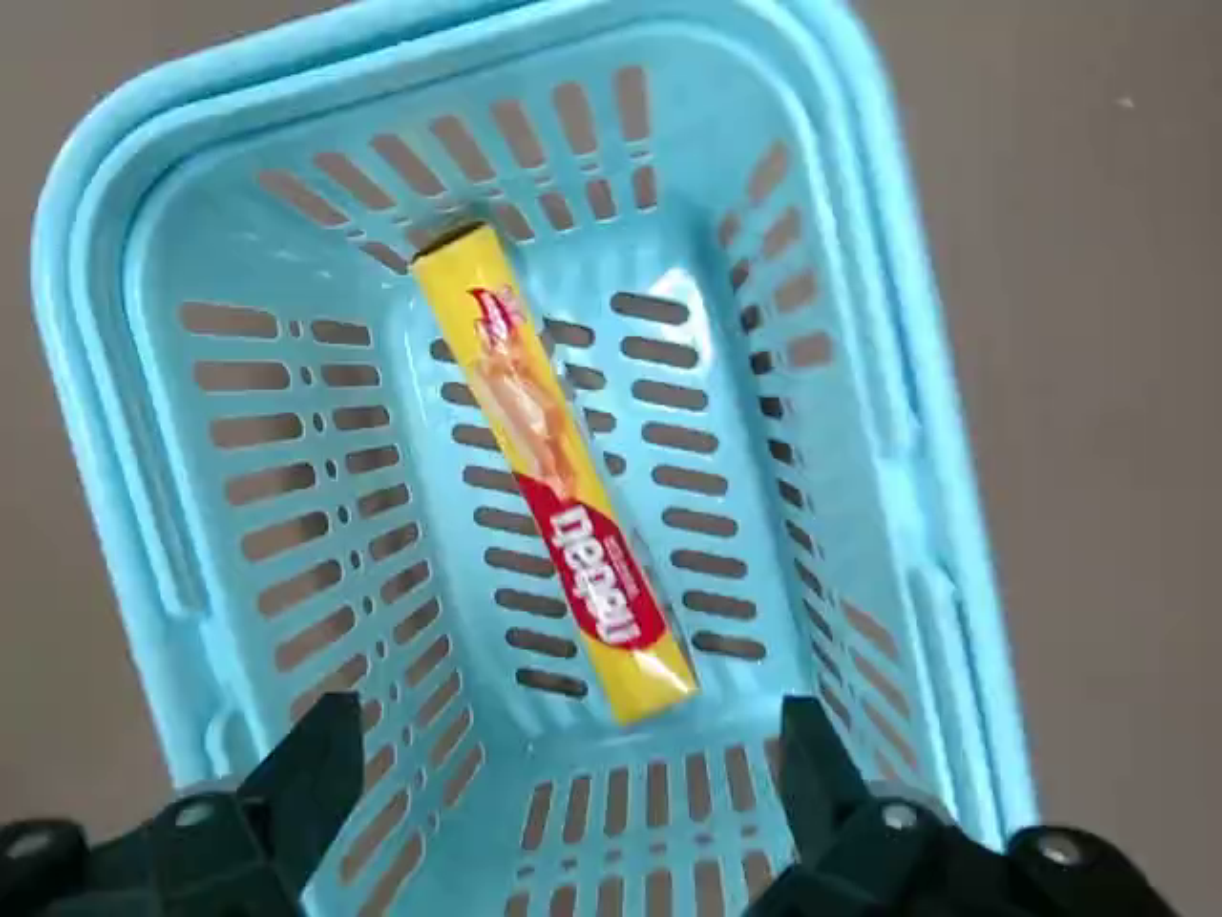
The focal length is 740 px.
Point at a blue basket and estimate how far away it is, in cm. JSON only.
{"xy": [927, 480], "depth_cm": 19.7}
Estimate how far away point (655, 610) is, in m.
0.284
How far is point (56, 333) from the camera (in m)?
0.199
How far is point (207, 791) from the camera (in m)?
0.106
